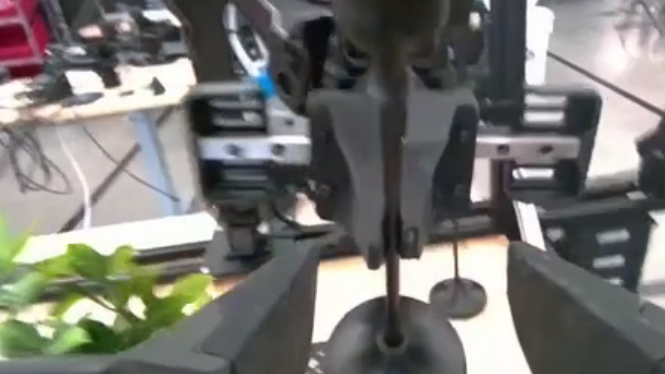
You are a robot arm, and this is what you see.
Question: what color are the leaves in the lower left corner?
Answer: they're bright green.

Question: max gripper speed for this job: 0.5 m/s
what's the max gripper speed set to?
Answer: 0.5 m/s

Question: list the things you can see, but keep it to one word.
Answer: plant

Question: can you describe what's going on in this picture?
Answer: a dark gripper is reaching over a light tabletop, with a black stand that has a round base and a thin stem between its jaws. there's some leafy greenery on the left and another robot arm's hardware behind it. the background is a blurry workspace with a cluttered table and loose cables.

Question: How big a vertical shift, in the tool frame, aims the gripper at the black candle holder at (396, 359)?
Answer: 0.106 metres down.

